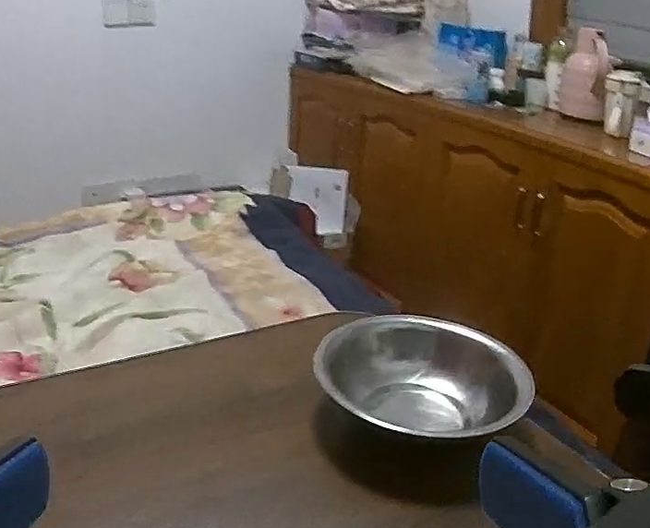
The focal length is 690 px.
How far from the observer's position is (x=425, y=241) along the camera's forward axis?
1951mm

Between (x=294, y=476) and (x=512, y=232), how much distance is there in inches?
53.64

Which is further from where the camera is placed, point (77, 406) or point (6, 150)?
point (6, 150)

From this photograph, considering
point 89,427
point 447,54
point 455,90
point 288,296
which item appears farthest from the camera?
point 447,54

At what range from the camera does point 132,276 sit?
1236mm

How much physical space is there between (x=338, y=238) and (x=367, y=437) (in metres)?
1.823

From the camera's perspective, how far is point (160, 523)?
12.96 inches

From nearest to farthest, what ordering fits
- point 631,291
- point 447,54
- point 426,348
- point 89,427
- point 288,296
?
point 89,427, point 426,348, point 288,296, point 631,291, point 447,54

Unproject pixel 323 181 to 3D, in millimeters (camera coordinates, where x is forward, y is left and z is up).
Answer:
(2264, 3, 273)

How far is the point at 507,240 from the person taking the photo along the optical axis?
165.6 centimetres

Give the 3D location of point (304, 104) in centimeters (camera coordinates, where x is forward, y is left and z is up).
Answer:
(241.1, 7.0, 56.9)

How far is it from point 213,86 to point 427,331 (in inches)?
79.75

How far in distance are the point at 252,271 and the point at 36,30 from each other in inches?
48.80

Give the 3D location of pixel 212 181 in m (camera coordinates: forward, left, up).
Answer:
(2.460, 0.405, 0.301)

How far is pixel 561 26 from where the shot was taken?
194.6cm

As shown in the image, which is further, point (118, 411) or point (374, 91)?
point (374, 91)

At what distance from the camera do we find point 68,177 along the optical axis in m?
2.165

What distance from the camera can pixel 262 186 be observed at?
2.570m

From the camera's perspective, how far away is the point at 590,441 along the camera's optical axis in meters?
1.484

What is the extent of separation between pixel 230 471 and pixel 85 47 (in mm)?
1986

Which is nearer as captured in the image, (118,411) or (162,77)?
(118,411)

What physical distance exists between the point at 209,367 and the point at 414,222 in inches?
60.95

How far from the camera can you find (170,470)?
37.0 cm
